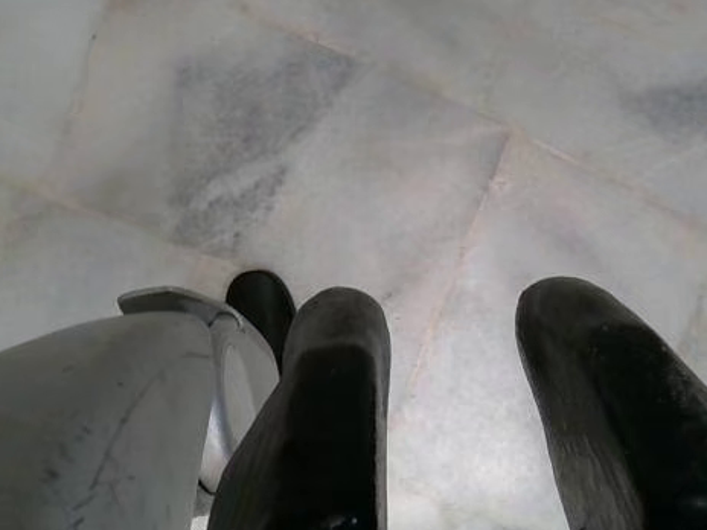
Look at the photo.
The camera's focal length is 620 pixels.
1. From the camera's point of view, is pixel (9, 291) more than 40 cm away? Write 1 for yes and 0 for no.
1
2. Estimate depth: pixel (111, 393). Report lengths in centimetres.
16.6 cm
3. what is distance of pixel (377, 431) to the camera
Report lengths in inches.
2.6 in
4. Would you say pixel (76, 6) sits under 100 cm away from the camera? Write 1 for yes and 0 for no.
1
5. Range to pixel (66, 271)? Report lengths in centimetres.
63.8 cm
